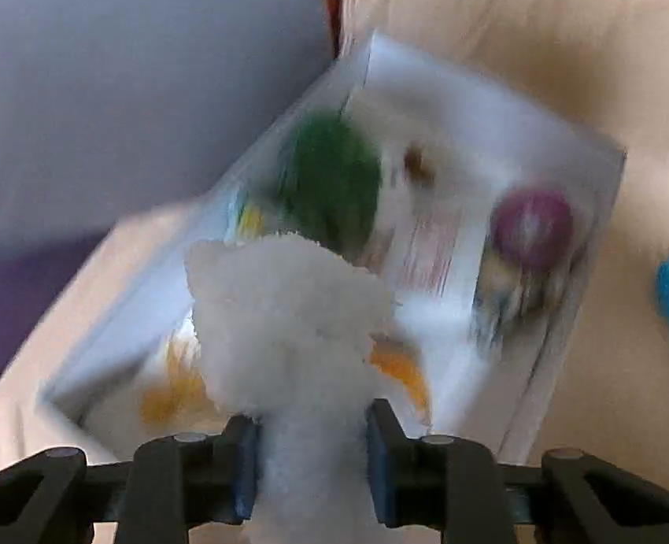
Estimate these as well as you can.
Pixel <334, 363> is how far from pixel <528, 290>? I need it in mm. 239 millimetres
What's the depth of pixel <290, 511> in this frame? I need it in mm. 120 millimetres
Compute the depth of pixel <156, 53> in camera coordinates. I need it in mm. 308 millimetres
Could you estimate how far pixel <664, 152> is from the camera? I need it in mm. 470 millimetres
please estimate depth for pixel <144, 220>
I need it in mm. 381 millimetres
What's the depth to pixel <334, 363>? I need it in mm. 130 millimetres
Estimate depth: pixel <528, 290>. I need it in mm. 338 millimetres
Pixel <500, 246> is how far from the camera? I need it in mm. 348 millimetres
